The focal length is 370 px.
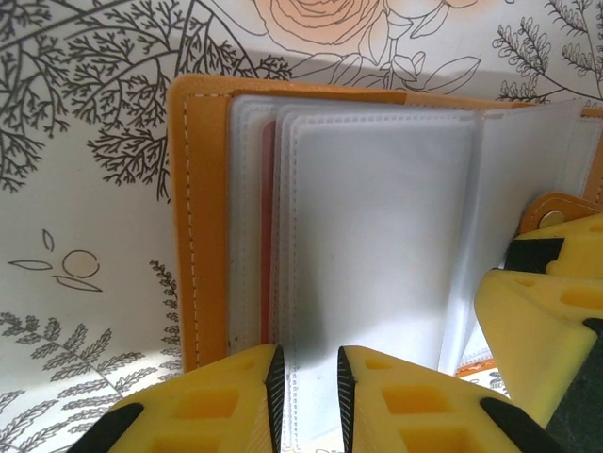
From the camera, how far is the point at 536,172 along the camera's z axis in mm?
119

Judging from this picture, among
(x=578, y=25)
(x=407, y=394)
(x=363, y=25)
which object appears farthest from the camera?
(x=578, y=25)

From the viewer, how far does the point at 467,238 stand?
11.2 cm

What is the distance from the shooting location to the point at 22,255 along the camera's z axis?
80 millimetres

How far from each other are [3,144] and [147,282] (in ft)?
0.137

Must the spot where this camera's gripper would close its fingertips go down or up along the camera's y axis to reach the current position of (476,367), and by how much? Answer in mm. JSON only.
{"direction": "down", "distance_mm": 22}

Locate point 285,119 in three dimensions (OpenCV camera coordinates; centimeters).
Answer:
(-0.4, -2.3, 7.8)

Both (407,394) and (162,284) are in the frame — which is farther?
(162,284)

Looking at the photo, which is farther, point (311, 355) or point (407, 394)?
point (311, 355)

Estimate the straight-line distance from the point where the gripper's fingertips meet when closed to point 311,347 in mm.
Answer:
6

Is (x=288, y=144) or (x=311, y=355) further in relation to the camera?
(x=311, y=355)

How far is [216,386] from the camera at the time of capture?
0.069 metres

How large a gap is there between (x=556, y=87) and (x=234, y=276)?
0.123 m

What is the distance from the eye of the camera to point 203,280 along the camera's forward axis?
0.287ft

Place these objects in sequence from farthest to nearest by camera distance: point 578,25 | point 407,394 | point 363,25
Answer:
point 578,25
point 363,25
point 407,394

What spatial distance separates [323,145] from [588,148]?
0.357 feet

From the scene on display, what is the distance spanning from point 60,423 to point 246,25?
11.1 centimetres

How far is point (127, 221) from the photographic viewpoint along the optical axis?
0.283 feet

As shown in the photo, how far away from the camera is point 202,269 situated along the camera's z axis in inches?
3.40

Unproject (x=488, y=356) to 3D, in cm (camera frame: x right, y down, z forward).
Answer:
(7.4, 5.2, 14.6)

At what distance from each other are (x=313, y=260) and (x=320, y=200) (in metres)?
0.015

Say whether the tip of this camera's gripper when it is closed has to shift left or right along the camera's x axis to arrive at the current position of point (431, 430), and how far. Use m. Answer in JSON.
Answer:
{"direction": "right", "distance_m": 0.018}

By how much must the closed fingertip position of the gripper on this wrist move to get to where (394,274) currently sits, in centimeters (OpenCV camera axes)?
(2.4, -2.1, 1.1)

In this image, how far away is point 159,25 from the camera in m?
0.076

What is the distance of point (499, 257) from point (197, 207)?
0.336 feet

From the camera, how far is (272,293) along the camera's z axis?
0.297ft

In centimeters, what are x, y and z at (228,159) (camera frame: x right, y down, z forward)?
(-1.7, -1.5, 8.0)
